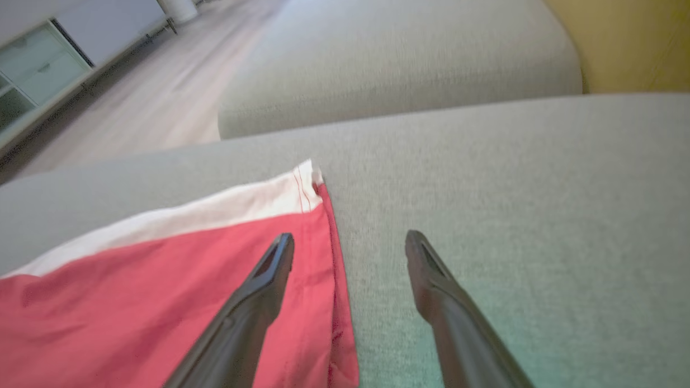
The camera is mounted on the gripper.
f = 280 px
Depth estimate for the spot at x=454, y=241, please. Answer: 6.1 inches
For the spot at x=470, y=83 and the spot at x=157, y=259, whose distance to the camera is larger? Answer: the spot at x=470, y=83
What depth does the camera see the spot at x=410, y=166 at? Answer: 8.2 inches
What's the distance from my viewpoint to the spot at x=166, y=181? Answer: 10.8 inches
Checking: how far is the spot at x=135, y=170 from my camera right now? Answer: 12.3 inches
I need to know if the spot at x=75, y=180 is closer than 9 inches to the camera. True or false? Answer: false
